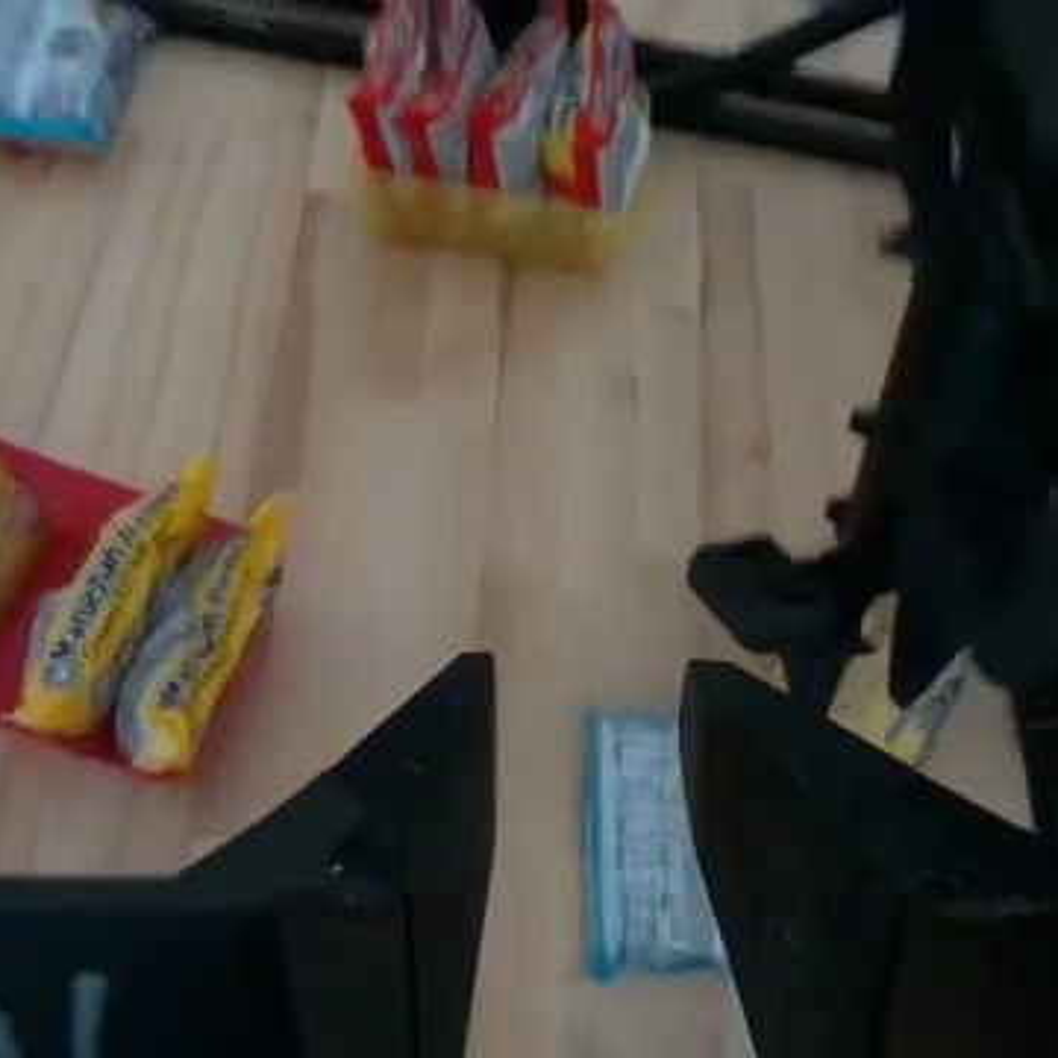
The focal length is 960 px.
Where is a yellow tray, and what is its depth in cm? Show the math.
Location: (495, 216)
Edges: (365, 203), (623, 248)
Span in pixels = √((623 - 365)² + (248 - 203)²) = 262 px
Actual span ≈ 16.9 cm
Depth = focal length · actual span / span in pixels = 960 · 16.9 / 262 = 61.9 cm
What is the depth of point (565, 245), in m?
0.623
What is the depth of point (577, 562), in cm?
56.3
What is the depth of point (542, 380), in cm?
60.9
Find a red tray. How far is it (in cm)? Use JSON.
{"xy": [10, 574], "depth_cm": 45.6}
